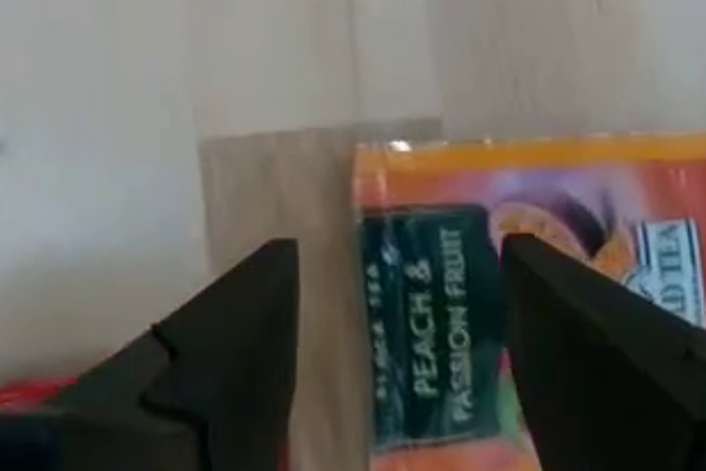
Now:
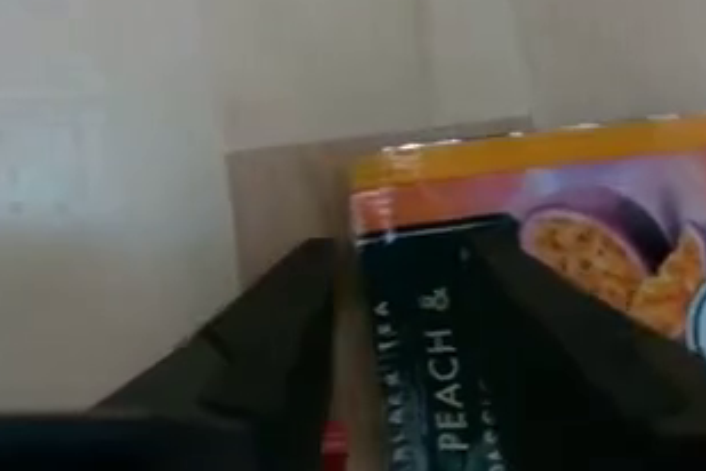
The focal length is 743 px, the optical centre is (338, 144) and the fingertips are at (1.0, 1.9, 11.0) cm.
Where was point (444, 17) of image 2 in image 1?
[373, 43]
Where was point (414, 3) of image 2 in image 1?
[351, 34]
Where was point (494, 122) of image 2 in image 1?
[413, 121]
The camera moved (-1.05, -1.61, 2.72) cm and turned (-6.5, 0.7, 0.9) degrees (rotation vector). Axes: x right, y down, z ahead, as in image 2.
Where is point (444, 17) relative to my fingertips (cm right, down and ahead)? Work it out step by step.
Same point in image 1: (373, 43)
Lens distortion: small
With the camera's turn undone = (373, 43) rotated by (6.5, -0.7, -0.9) degrees = (362, -45)
Parallax in x = 362 - 444 = -82 px
Pixels from centre = 362 - 338 = 24 px
Depth = (focal length * move right - pixels from centre * move ahead) / parallax = (743 * (-1.05) - 24 * 2.72) / (-82) = (-780.15 - 65.28) / (-82) = -845.43 / (-82) = 10.3 cm
Right of the camera = (x - centre x) * depth / focal length = (444 - 338) * 10.3 / 743 = 1.5 cm
Down from the camera = (y - centre y) * depth / focal length = (17 - 144) * 10.3 / 743 = -1.8 cm
From the fingertips = (right, down, depth) - fingertips = (1.5, -1.8, 10.3) - (1.0, 1.9, 11.0) = (0.5, -3.7, -0.7) cm
Would the fingertips close on that exact spot? no
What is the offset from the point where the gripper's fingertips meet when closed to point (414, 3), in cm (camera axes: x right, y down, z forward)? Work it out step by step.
Same point in image 1: (351, 34)
Lens distortion: small
With the camera's turn undone = (351, 34) rotated by (6.5, -0.7, -0.9) degrees = (340, -54)
Parallax in x = 340 - 414 = -74 px
Pixels from centre = 340 - 338 = 2 px
Depth = (focal length * move right - pixels from centre * move ahead) / parallax = (743 * (-1.05) - 2 * 2.72) / (-74) = (-780.15 - 5.44) / (-74) = -785.59 / (-74) = 10.6 cm
Right of the camera = (x - centre x) * depth / focal length = (414 - 338) * 10.6 / 743 = 1.1 cm
Down from the camera = (y - centre y) * depth / focal length = (3 - 144) * 10.6 / 743 = -2.0 cm
From the fingertips = (right, down, depth) - fingertips = (1.1, -2.0, 10.6) - (1.0, 1.9, 11.0) = (0.1, -3.9, -0.4) cm
Would the fingertips close on that exact spot? no
